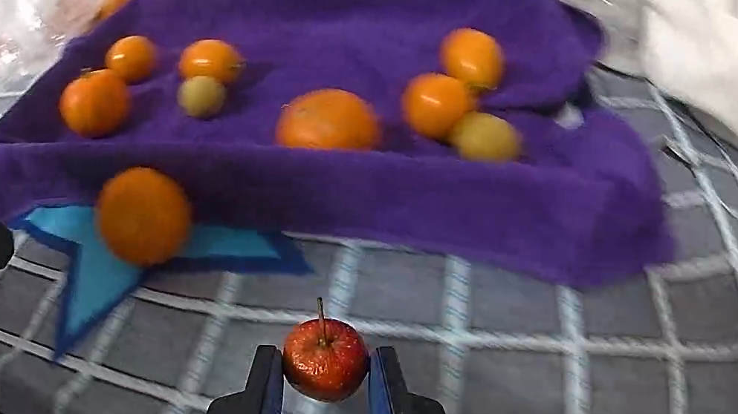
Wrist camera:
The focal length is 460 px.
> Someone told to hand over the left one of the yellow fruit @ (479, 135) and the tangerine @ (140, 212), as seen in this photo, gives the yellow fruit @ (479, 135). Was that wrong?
yes
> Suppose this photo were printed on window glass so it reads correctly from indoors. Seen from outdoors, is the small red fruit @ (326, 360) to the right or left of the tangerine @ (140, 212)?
left
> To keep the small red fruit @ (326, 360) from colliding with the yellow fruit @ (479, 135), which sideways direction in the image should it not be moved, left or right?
right
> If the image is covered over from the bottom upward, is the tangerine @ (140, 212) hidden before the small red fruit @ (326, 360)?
no
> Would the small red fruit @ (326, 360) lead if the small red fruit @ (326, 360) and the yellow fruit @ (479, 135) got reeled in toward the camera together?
yes
